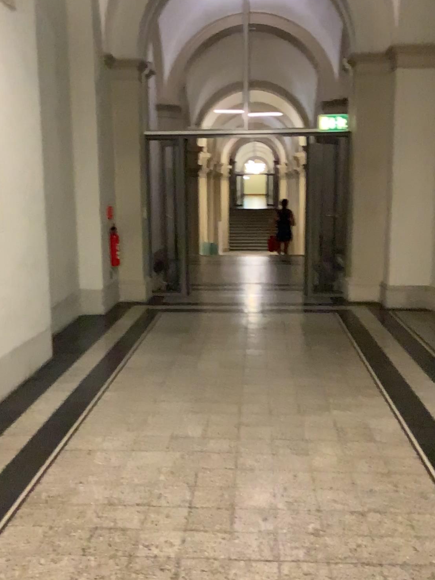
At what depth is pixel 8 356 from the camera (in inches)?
179

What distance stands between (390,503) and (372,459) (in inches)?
18.4

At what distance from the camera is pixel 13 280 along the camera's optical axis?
4660mm

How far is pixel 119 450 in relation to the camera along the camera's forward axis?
3.59 metres

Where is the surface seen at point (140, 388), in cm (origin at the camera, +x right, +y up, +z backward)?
(-57, -73, -462)

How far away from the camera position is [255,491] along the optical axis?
311 cm

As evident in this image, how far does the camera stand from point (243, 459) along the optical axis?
3.47 meters

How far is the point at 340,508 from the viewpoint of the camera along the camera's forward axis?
116 inches

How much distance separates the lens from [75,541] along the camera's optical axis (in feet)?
8.82

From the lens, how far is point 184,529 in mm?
2782

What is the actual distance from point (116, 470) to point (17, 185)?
7.94ft

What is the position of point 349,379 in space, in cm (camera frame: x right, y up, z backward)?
(101, -69, -480)

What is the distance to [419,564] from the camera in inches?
99.2

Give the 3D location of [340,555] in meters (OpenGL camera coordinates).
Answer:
(0.50, -1.08, -2.58)
